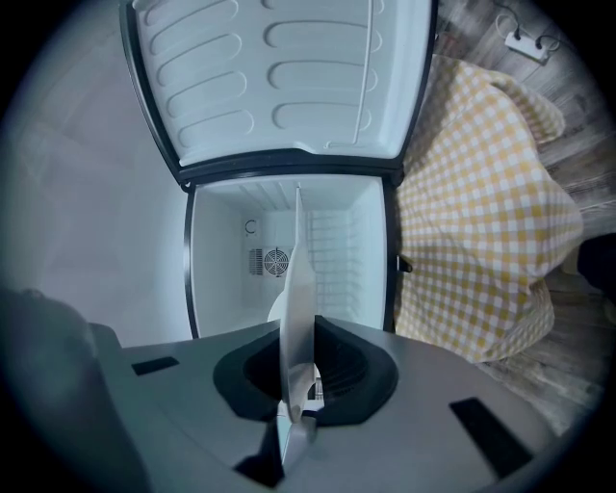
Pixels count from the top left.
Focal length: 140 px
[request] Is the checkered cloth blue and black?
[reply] No, yellow and white
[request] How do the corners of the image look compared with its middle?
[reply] The corners are black, while the middle is lit and visible.
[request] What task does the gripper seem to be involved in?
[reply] It seems to be reaching into an open mini fridge, perhaps to put something in or take something out.
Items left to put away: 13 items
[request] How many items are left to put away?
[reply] 13 items
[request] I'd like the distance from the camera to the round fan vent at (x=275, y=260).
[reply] 0.469 m
